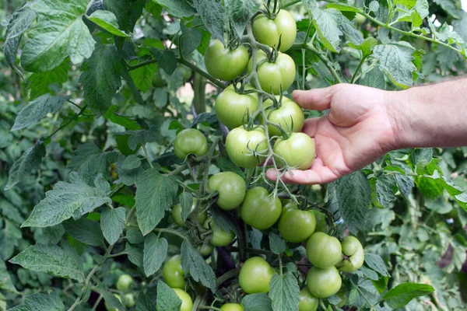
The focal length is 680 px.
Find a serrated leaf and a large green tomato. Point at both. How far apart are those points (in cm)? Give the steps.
Serrated leaf: pixel (68, 201), depth ≈ 88.2 cm
Large green tomato: pixel (274, 72), depth ≈ 85.8 cm
Offset in the image plane ≈ 31.2 cm
Depth offset = 88.2 - 85.8 = 2.4 cm
Distance = √(offset in the image plane² + depth offset²) = √(31.2² + 2.4²) = 31.3 cm
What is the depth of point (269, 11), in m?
0.89
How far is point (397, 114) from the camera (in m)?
0.94
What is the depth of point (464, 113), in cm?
91.7
